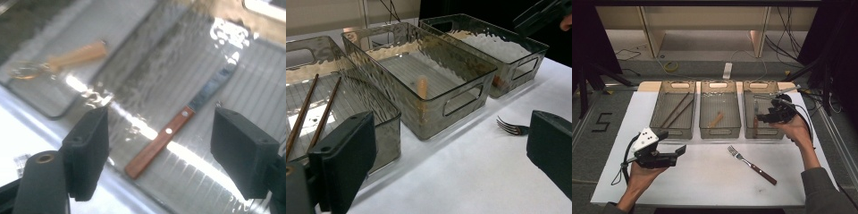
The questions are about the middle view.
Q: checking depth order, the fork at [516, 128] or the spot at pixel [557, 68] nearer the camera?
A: The fork at [516, 128]
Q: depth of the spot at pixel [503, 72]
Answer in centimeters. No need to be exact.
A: 33 cm
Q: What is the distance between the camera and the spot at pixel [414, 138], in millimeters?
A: 285 mm
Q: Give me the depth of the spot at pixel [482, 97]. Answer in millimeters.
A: 327 mm
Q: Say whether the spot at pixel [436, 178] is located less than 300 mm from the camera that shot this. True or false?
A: True
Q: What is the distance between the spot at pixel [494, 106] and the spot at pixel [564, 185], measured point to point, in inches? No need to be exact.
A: 11 in
